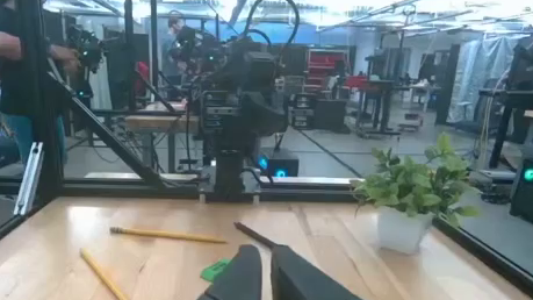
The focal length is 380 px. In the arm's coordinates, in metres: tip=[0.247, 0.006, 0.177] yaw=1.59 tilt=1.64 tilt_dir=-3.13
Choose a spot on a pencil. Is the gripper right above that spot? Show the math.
Pencil: at (96, 269)
Going straight down, the gripper lands: below the picture
Offset right in the picture: about -0.177 m
Offset up in the picture: about 0.339 m
Picture right, in the arm's axes = (cos(yaw), sin(yaw)) = (cos(1.59), sin(1.59)) = (-0.019, 1.000)
Picture up, in the arm's axes = (-sin(yaw), cos(yaw)) = (-1.000, -0.019)
Move = offset right * picture right + offset up * picture up = -0.177 * (-0.019, 1.000) + 0.339 * (-1.000, -0.019) = (-0.336, -0.183) m
Goal = tip + move = (0.247, 0.006) + (-0.336, -0.183) = (-0.089, -0.177) m
Distance to move = sqrt((-0.336)^2 + (-0.183)^2) = 0.383 m
Lined up (within 0.02 m)? 0.383 >= 0.02, so no
